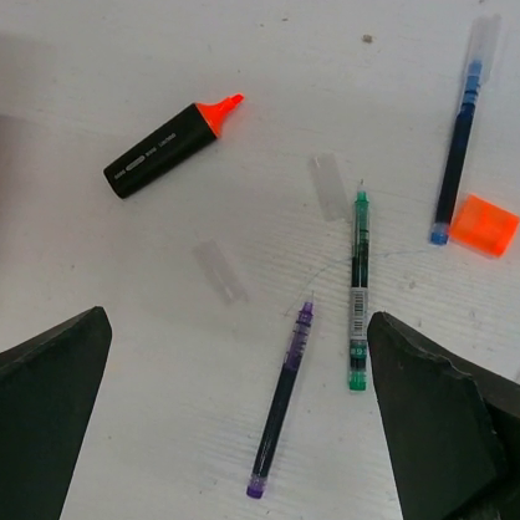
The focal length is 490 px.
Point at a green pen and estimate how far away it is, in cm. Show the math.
Pixel: (358, 287)
Edge pixels: (357, 391), (361, 191)
Size in the image = sqrt((361 - 357)^2 + (391 - 191)^2) = 200 px
True size: about 11.6 cm
Distance from the camera = focal length * true size / size in the image = 490 * 11.6 / 200 = 28.4 cm
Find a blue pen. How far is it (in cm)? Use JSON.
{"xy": [485, 26], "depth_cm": 29.7}
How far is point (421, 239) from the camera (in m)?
0.287
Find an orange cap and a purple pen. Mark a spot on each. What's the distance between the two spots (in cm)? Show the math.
Orange cap: at (483, 225), depth: about 27.3 cm
Purple pen: at (291, 362), depth: about 28.1 cm
Gap in the image plane: about 13.3 cm
Depth gap = 28.1 - 27.3 = 0.8 cm
Straight-line distance = sqrt(gap in the image plane^2 + depth gap^2) = sqrt(13.3^2 + 0.8^2) = 13.3 cm
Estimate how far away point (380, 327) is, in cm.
14.2
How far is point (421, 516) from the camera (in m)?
0.105
